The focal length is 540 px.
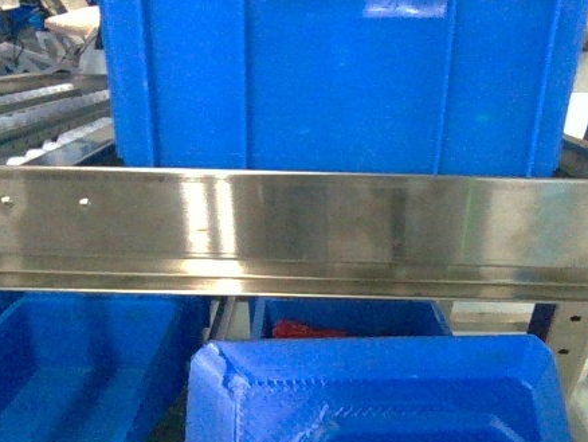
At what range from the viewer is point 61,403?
99.8cm

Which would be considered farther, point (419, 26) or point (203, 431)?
point (419, 26)

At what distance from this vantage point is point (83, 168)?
38.9 centimetres

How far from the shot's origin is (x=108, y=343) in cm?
107.7

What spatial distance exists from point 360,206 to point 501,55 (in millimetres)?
136

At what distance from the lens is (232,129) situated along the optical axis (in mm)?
387

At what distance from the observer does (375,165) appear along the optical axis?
15.44 inches

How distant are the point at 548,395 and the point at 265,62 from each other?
1.107ft

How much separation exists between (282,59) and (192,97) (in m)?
0.067

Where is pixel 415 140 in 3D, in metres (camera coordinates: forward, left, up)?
(0.383, -0.085, 0.056)

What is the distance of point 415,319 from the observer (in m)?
1.055

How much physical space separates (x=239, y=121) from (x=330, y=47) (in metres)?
0.079

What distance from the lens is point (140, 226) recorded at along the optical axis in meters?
0.400

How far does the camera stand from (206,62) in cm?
37.3

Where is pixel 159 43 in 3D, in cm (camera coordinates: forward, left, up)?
(37.3, 9.0, 11.8)

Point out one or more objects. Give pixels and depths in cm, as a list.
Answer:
- blue container (340,46): 36.4 cm

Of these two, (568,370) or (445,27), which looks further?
(568,370)
